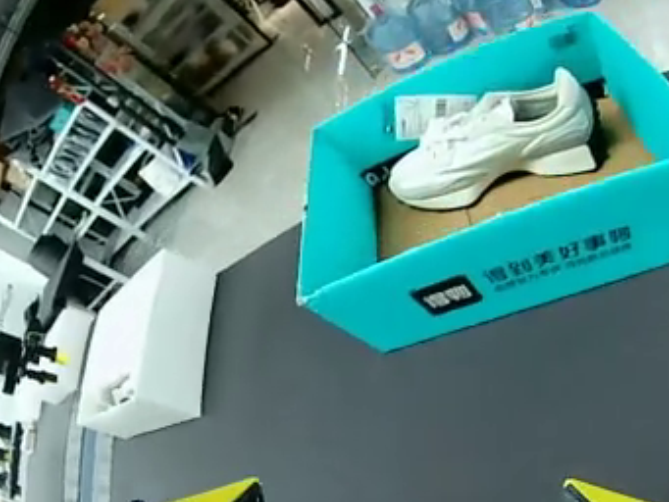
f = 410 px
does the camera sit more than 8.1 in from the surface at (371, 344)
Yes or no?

Yes

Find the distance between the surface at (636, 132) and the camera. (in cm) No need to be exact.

It's about 41 cm away.

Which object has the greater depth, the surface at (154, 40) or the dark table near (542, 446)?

The surface at (154, 40) is deeper.

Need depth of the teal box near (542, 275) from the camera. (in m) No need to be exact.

0.35 m.

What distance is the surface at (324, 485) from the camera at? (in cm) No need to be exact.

Maybe 45 cm.

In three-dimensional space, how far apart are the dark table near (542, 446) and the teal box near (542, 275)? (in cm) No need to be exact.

I get 17 cm.

